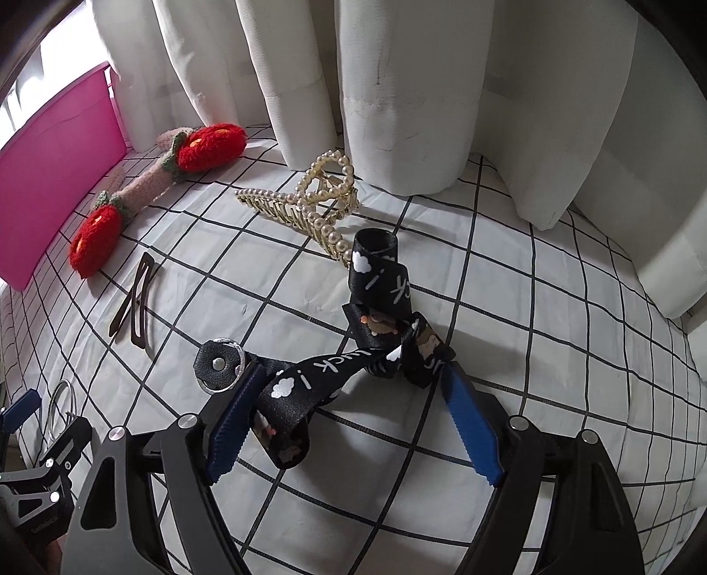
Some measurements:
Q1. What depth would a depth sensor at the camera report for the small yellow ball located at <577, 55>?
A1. I don't see the small yellow ball anywhere in the frame.

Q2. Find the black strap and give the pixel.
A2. <380, 318>

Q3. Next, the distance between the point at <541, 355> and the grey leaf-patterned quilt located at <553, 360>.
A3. I can't tell, because I don't see any grey leaf-patterned quilt.

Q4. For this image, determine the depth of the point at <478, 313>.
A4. Looks like 13.4 cm.

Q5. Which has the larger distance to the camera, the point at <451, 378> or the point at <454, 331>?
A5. The point at <454, 331>.

